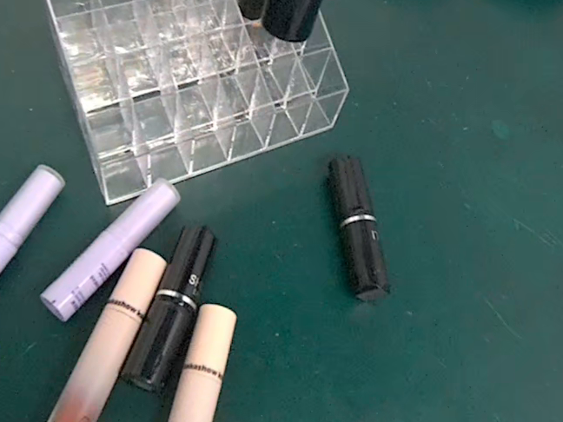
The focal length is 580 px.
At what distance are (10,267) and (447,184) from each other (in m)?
0.247

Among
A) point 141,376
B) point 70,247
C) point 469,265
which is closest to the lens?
point 141,376

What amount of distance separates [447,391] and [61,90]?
0.860 ft

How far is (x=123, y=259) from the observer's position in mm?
295

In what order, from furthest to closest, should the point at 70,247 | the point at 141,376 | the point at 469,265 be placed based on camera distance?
the point at 469,265 → the point at 70,247 → the point at 141,376

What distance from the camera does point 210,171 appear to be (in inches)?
13.13

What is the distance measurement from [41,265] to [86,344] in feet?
0.146

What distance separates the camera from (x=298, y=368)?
296 millimetres

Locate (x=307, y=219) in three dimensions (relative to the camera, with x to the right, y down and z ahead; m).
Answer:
(0.015, 0.002, 0.331)

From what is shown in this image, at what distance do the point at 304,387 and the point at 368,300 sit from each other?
0.055 metres

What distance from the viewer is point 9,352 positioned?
275 millimetres

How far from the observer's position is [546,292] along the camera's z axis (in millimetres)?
339

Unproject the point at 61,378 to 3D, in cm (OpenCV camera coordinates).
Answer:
(-10.0, 6.9, 27.5)

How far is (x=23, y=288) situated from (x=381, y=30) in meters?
0.275

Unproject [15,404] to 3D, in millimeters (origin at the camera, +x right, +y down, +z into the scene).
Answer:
(-117, 77, 268)

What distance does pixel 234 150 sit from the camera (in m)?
0.341

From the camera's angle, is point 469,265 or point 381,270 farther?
point 469,265

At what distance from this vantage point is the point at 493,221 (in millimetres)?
352

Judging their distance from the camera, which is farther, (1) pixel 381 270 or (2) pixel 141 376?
(1) pixel 381 270

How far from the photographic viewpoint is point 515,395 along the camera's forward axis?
1.016 ft

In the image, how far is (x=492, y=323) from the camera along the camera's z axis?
1.064 ft

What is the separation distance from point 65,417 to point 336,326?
0.433 ft
